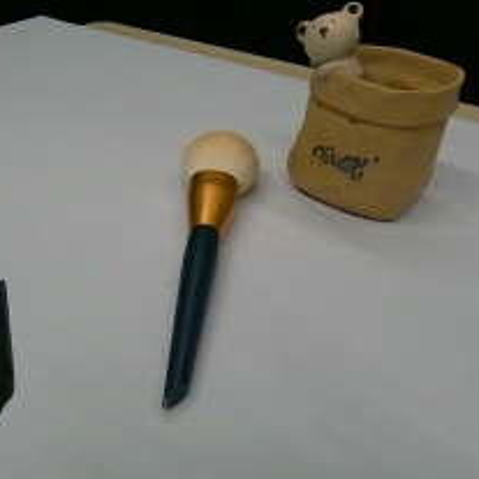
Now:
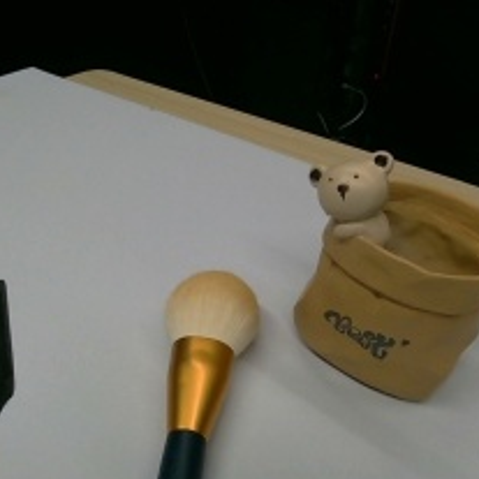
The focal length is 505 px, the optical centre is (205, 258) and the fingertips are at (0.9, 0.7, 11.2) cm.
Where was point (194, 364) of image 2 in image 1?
[208, 185]
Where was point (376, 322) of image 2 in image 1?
[353, 146]
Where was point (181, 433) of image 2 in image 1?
[200, 227]
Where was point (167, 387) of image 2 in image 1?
[187, 206]
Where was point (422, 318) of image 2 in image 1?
[389, 133]
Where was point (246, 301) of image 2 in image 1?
[247, 149]
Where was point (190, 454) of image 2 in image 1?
[207, 243]
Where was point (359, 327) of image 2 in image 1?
[340, 153]
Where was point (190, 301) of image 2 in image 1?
[203, 147]
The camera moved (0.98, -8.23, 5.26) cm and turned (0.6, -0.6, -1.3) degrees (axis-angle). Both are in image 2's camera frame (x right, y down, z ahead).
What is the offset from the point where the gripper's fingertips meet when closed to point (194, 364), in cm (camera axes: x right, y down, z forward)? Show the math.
In image 1: (208, 185)
Lens distortion: small
Corrected for the turn = (208, 185) rotated by (-0.6, 0.6, 1.3) degrees = (215, 191)
Disparity in y = 191 - 364 = -173 px
Pixels from centre = 191 - 258 = -67 px
Depth = (focal length * move down - pixels from centre * move ahead) / disparity = (505 * (-8.23) - (-67) * 5.26) / (-173) = (-4156.15 - (-352.42)) / (-173) = -3803.73 / (-173) = 22.0 cm
Right of the camera = (x - centre x) * depth / focal length = (194 - 205) * 22.0 / 505 = -0.5 cm
Down from the camera = (y - centre y) * depth / focal length = (364 - 258) * 22.0 / 505 = 4.6 cm
Offset = (right, down, depth) - fingertips = (-0.5, 4.6, 22.0) - (0.9, 0.7, 11.2) = (-1.4, 3.9, 10.8) cm
Between the fingers? no
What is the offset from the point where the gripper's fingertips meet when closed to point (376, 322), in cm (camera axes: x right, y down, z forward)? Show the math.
In image 1: (353, 146)
Lens distortion: small
Corrected for the turn = (353, 146) rotated by (-0.6, 0.6, 1.3) degrees = (361, 155)
Disparity in y = 155 - 322 = -167 px
Pixels from centre = 155 - 258 = -103 px
Depth = (focal length * move down - pixels from centre * move ahead) / disparity = (505 * (-8.23) - (-103) * 5.26) / (-167) = (-4156.15 - (-541.78)) / (-167) = -3614.37 / (-167) = 21.6 cm
Right of the camera = (x - centre x) * depth / focal length = (376 - 205) * 21.6 / 505 = 7.3 cm
Down from the camera = (y - centre y) * depth / focal length = (322 - 258) * 21.6 / 505 = 2.7 cm
Offset = (right, down, depth) - fingertips = (7.3, 2.7, 21.6) - (0.9, 0.7, 11.2) = (6.4, 2.0, 10.4) cm
Between the fingers? no
